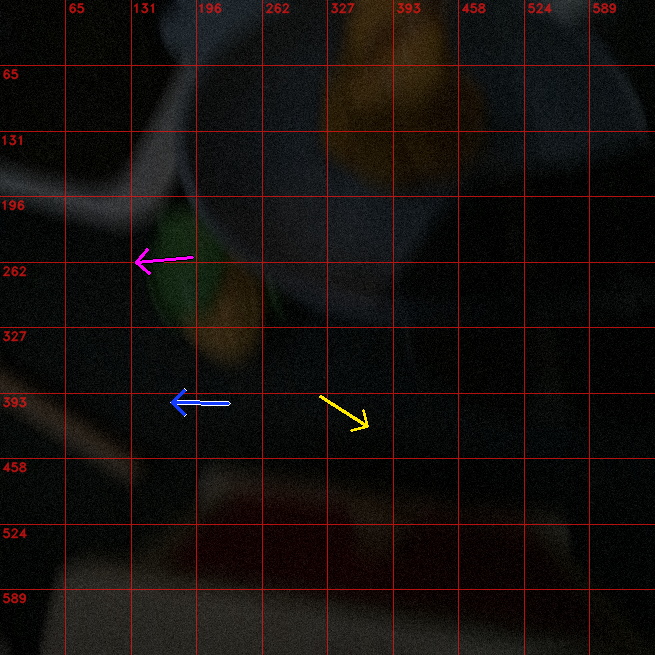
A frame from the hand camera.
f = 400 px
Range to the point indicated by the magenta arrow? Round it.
Its depth is about 23 cm.
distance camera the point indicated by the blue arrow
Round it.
Roughly 23 cm from the viewpoint.
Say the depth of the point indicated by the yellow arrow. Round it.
Somewhere near 22 cm.
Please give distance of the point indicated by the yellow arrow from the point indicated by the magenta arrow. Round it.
Straight line: 14 cm.
